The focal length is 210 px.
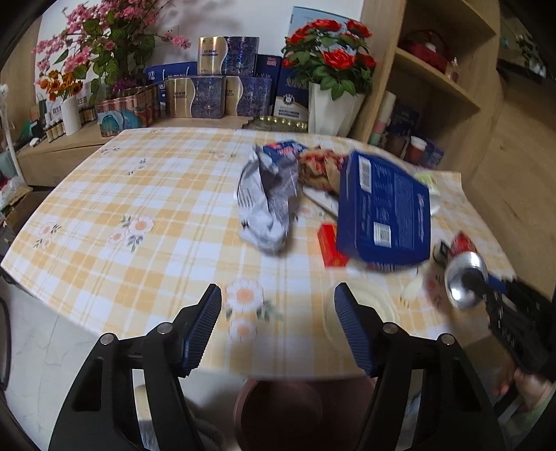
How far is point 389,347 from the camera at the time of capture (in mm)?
61

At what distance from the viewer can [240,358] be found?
0.536 feet

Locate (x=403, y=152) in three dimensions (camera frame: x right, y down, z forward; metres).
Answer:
(0.469, -0.286, 0.648)

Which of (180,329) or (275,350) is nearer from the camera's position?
(180,329)

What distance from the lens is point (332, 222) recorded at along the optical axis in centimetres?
31.3

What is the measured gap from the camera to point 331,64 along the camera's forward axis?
0.388 m

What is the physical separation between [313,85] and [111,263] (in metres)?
0.636

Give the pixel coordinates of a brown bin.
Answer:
(288, 413)

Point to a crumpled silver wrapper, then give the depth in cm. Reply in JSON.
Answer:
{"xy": [266, 205], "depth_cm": 24.1}

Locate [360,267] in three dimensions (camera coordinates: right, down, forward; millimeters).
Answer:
(109, 48, 258)

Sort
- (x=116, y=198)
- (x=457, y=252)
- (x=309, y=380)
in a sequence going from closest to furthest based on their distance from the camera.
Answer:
1. (x=309, y=380)
2. (x=457, y=252)
3. (x=116, y=198)

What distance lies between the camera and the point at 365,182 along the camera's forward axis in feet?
0.723

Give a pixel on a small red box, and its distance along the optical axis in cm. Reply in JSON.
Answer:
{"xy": [330, 246], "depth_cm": 24.3}

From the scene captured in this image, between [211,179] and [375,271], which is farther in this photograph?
[211,179]

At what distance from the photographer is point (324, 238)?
10.20 inches

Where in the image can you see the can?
[464, 288]

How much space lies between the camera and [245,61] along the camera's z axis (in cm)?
56.8

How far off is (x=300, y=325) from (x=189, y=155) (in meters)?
0.382

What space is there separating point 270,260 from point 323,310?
0.083 metres

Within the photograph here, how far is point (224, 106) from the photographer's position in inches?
27.29

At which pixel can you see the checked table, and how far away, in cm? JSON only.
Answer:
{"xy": [139, 180], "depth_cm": 31.9}

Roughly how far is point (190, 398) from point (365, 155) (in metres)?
0.724
